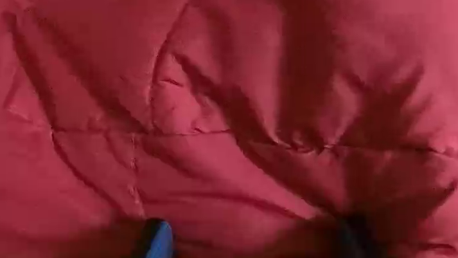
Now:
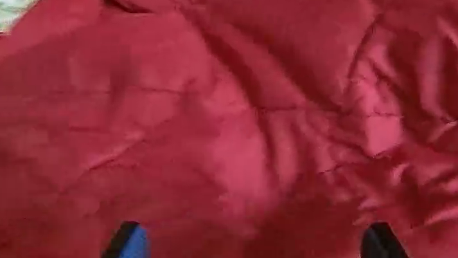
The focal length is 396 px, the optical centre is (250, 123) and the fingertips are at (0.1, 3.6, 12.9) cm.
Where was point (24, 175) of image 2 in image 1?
out of view
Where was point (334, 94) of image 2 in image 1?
[135, 105]
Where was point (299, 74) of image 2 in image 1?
[96, 80]
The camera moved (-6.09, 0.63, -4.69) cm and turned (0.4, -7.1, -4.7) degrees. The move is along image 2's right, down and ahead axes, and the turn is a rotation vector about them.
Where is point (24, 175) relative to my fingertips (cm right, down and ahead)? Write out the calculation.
Match in image 1: out of view, so can't triangulate
Depth ≈ 20.3 cm
Right of the camera ≈ -13.2 cm
Down from the camera ≈ 3.0 cm
From the fingertips = (right, down, depth) − fingertips = (-13.2, 3.0, 20.3) − (0.1, 3.6, 12.9) = (-13.3, -0.6, 7.4) cm
Between the fingers? no
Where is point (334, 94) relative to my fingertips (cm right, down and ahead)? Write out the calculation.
Match in image 1: (135, 105)
Lens distortion: small
With the camera's turn undone = (135, 105) rotated by (-0.4, 7.1, 4.7) degrees = (188, 101)
Disparity in x = 188 − 334 = -146 px
Pixels from centre = 188 − 250 = -62 px
Depth = (focal length × move right − pixels from centre × move ahead) / disparity = (396 × (-6.09) − (-62) × (-4.69)) / (-146) = (-2411.64 − 290.78) / (-146) = -2702.42 / (-146) = 18.5 cm
Right of the camera = (x − centre x) × depth / focal length = (334 − 250) × 18.5 / 396 = 3.9 cm
Down from the camera = (y − centre y) × depth / focal length = (94 − 123) × 18.5 / 396 = -1.4 cm
From the fingertips = (right, down, depth) − fingertips = (3.9, -1.4, 18.5) − (0.1, 3.6, 12.9) = (3.8, -5.0, 5.6) cm
Between the fingers? no
